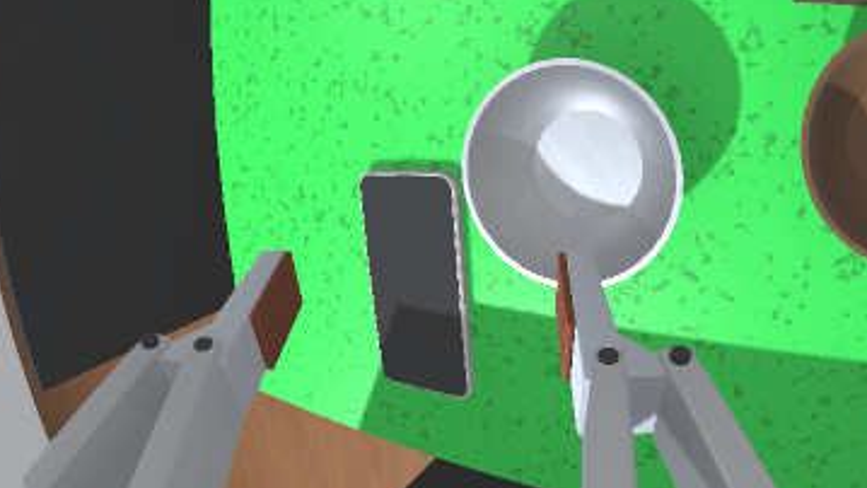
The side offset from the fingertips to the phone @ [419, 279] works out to 32 mm to the left.
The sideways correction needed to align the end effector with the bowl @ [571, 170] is 56 mm to the right.
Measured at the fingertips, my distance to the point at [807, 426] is 247 mm.
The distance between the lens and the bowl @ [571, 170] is 303 mm.
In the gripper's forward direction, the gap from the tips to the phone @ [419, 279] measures 165 mm.
